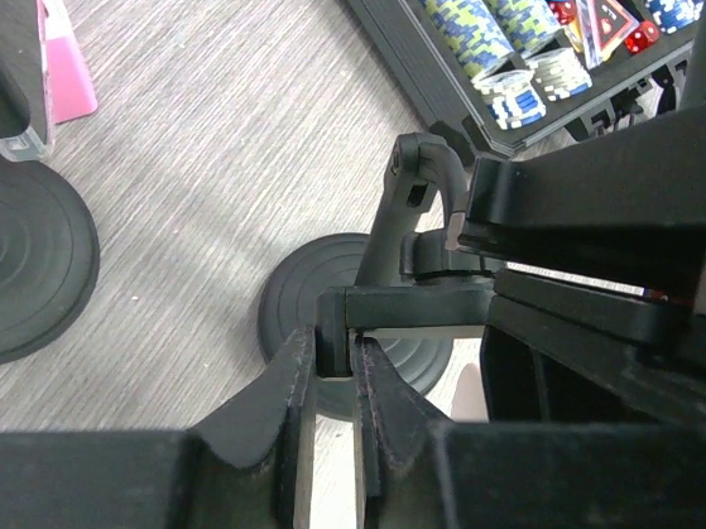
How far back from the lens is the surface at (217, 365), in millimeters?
302 millimeters
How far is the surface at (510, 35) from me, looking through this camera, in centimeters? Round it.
38 centimeters
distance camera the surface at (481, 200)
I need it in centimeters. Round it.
9 centimeters
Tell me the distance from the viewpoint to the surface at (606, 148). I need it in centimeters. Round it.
6 centimeters
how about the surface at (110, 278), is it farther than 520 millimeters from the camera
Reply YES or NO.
NO
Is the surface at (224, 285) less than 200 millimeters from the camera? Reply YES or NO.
NO
